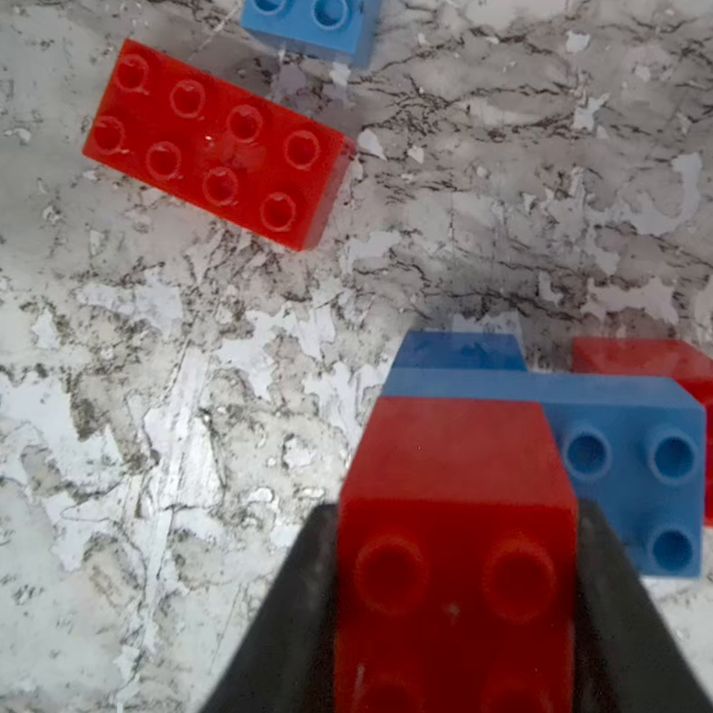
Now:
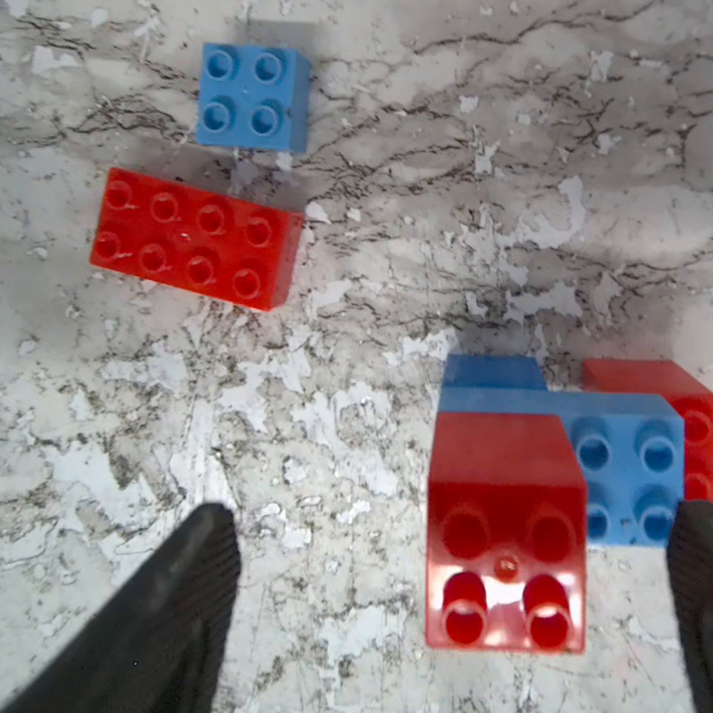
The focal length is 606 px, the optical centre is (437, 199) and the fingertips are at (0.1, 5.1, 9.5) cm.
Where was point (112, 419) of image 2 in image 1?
[82, 353]
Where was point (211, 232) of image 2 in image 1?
[243, 140]
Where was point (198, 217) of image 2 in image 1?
[228, 118]
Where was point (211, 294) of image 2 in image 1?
[230, 218]
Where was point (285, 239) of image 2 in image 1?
[331, 167]
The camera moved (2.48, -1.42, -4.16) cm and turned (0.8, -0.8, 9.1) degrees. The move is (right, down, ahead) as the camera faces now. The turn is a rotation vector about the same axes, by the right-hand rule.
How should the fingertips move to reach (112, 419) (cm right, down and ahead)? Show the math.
In image 1: (82, 353)
Lens distortion: small
Corrected for the turn = (82, 353) rotated by (-0.8, 0.8, -9.1) degrees = (121, 414)
Disparity in x = 121 - 112 = 9 px, too small to triangulate
Depth by eye ~ 22.2 cm
Right of the camera ~ -12.0 cm
Down from the camera ~ 7.5 cm
Offset = (right, down, depth) - fingertips = (-12.0, 7.5, 22.2) - (0.1, 5.1, 9.5) = (-12.1, 2.4, 12.7) cm
If I closed now, would that point be between the fingertips? no
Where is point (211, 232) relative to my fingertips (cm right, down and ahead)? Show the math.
In image 1: (243, 140)
Lens distortion: small, but non-square pixels can throw off triangulation
Depth by eye ~ 19.7 cm
Right of the camera = (x - centre x) * depth / focal length = (211 - 437) * 19.7 / 606 = -7.3 cm
Down from the camera = (y - centre y) * depth / focal length = (232 - 199) * 19.7 / 606 = 1.1 cm
Offset = (right, down, depth) - fingertips = (-7.3, 1.1, 19.7) - (0.1, 5.1, 9.5) = (-7.4, -4.0, 10.2) cm
If I closed now, would that point be between the fingertips? no
